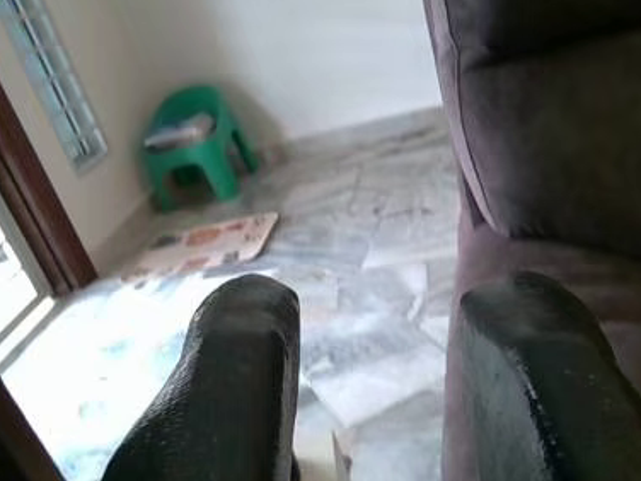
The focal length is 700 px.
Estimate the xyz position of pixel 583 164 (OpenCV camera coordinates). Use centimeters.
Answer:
(25.2, -7.2, 65.5)

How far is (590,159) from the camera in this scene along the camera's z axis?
652 millimetres

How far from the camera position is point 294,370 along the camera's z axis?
90 millimetres

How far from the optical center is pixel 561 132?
26.00 inches

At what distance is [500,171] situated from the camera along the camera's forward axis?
2.320ft

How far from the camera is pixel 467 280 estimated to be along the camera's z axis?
0.72 meters

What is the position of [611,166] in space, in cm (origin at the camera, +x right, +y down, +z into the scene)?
(27.5, -7.0, 64.7)

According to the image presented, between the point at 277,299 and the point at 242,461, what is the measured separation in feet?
0.10

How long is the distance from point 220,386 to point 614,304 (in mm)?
589

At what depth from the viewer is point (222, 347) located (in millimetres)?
76

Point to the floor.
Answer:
(360, 214)

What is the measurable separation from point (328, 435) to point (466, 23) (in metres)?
0.52

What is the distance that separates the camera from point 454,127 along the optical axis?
76.3 cm

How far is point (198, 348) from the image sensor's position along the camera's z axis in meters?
0.08

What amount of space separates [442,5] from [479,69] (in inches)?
3.19
